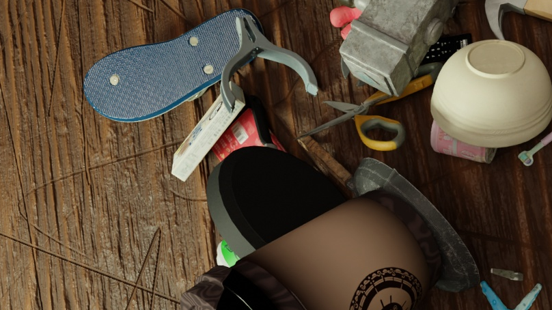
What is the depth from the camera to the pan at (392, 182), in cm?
80.0
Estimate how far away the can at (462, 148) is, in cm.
80.0
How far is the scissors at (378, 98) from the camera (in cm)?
81.8
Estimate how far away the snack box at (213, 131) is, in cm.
93.2
